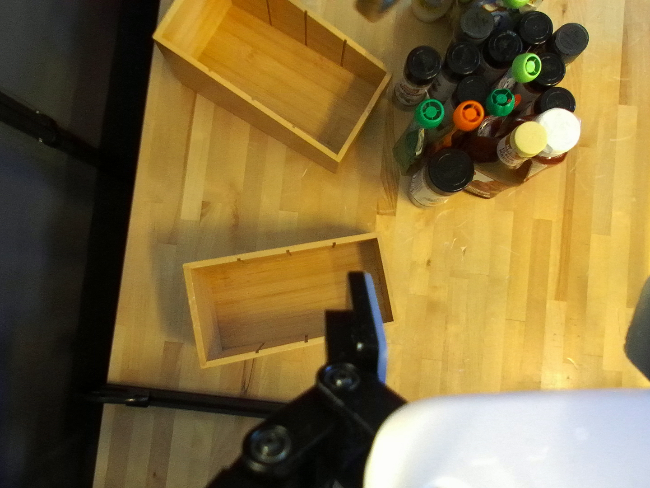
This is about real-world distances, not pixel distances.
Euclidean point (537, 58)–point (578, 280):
31.7 centimetres
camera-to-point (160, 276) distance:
67.3 centimetres
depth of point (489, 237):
69.3 centimetres
